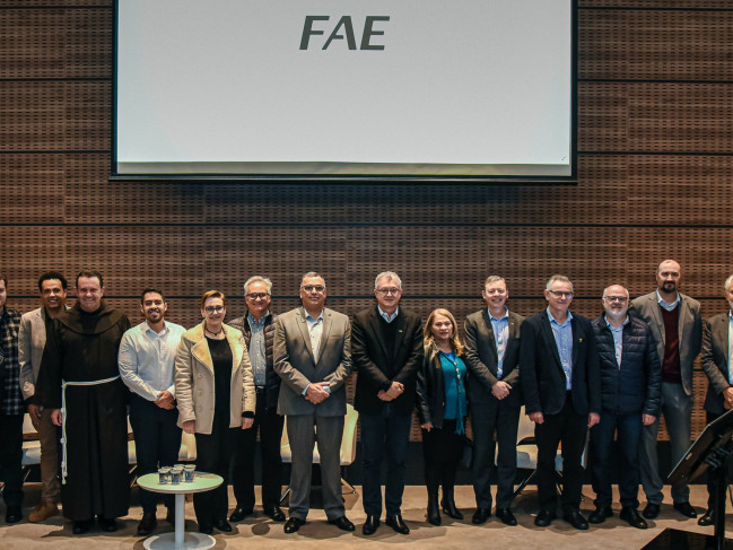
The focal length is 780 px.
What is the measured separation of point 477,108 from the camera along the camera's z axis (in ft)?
19.4

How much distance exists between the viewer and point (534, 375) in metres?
4.82

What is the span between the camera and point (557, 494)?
5.16m

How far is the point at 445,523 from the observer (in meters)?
4.87

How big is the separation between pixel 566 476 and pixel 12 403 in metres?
3.49

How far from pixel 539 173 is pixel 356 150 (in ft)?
4.58

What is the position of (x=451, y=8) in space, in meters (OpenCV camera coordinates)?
(0.63, -2.00, 5.88)

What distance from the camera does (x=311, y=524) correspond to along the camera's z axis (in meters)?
4.81

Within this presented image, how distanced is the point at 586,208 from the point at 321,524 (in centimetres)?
311

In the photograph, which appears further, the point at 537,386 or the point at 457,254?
the point at 457,254

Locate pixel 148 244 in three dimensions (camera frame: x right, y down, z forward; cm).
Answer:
(-167, -23, 590)

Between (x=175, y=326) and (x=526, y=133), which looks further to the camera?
(x=526, y=133)

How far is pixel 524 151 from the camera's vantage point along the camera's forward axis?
595 cm

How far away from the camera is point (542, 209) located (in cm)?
606

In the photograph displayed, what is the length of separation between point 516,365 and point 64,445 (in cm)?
281

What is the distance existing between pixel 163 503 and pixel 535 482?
9.00 ft

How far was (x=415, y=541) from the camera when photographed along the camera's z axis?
178 inches

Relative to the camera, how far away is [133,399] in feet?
15.3

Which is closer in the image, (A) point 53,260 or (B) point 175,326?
(B) point 175,326

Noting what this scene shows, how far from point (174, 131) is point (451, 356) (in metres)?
2.69

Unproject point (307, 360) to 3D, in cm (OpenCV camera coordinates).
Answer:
(-36, 52, 473)
